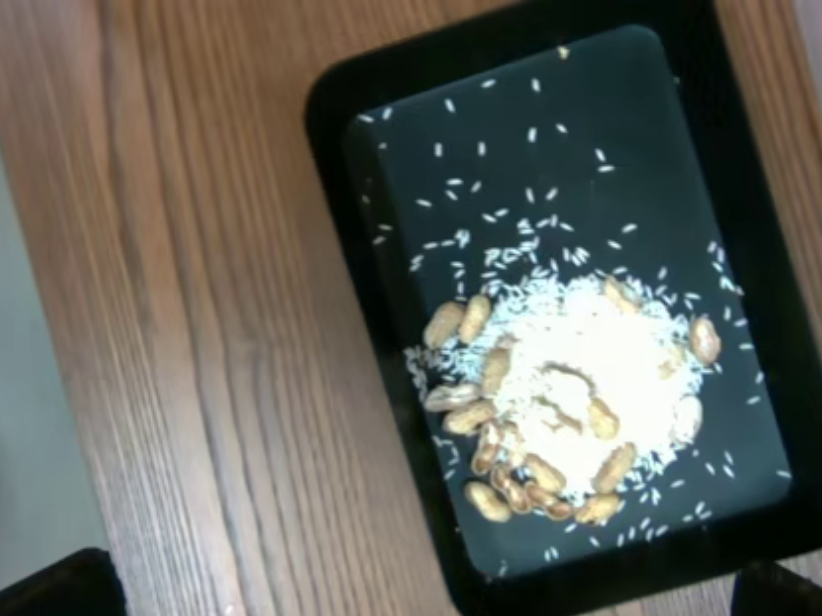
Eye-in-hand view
the black tray at <648, 78> along-axis offset from the jaw tips: 0.276 m.
pre-approach TCP alignment for the black tray at <648, 78>: 0.110 m to the right, 0.057 m up.
